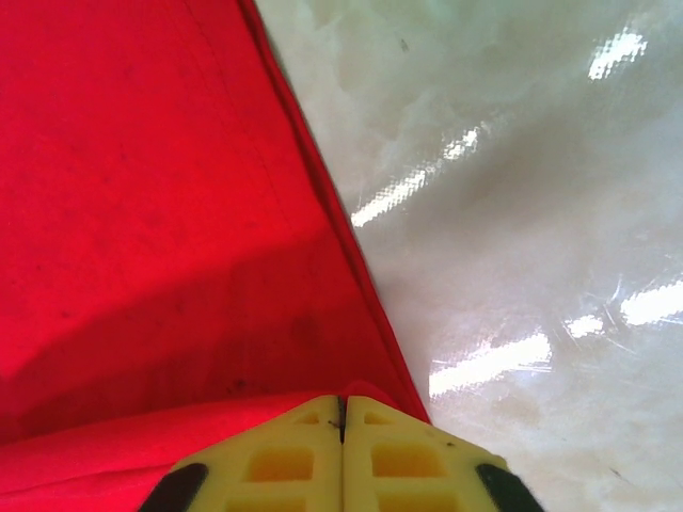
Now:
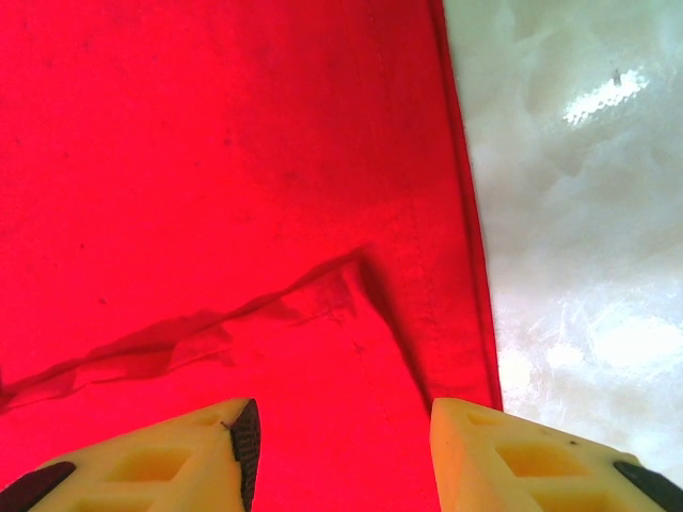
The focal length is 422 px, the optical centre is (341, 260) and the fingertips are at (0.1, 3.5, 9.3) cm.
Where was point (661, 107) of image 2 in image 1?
[445, 65]
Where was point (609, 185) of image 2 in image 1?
[427, 141]
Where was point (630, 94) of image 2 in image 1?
[419, 59]
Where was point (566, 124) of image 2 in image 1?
[376, 94]
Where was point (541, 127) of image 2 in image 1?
[357, 101]
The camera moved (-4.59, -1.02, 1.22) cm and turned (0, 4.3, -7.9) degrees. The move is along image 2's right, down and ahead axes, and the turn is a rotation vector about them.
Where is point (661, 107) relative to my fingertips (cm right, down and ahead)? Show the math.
Match in image 1: (445, 65)
Lens distortion: small
Without the rotation = (445, 65) rotated by (0, -4.3, 7.9) degrees = (437, 82)
Shift in x = 437 - 661 = -224 px
Pixels from centre = 437 - 341 = 96 px
Depth = (focal length * move right - pixels from centre * move ahead) / shift = (422 * (-4.59) - 96 * 1.22) / (-224) = (-1936.98 - 117.12) / (-224) = -2054.1 / (-224) = 9.2 cm
Right of the camera = (x - centre x) * depth / focal length = (661 - 341) * 9.2 / 422 = 7.0 cm
Down from the camera = (y - centre y) * depth / focal length = (107 - 260) * 9.2 / 422 = -3.3 cm
From the fingertips = (right, down, depth) - fingertips = (7.0, -3.3, 9.2) - (0.1, 3.5, 9.3) = (6.9, -6.8, -0.1) cm
Between the fingers? no
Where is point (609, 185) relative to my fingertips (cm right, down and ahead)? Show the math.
Match in image 1: (427, 141)
Lens distortion: small
Without the rotation = (427, 141) rotated by (0, -4.3, 7.9) degrees = (410, 153)
Shift in x = 410 - 609 = -199 px
Pixels from centre = 410 - 341 = 69 px
Depth = (focal length * move right - pixels from centre * move ahead) / shift = (422 * (-4.59) - 69 * 1.22) / (-199) = (-1936.98 - 84.18) / (-199) = -2021.16 / (-199) = 10.2 cm
Right of the camera ~ 6.6 cm
Down from the camera ~ -1.9 cm
From the fingertips = (right, down, depth) - fingertips = (6.6, -1.9, 10.2) - (0.1, 3.5, 9.3) = (6.5, -5.4, 0.9) cm
Between the fingers? no
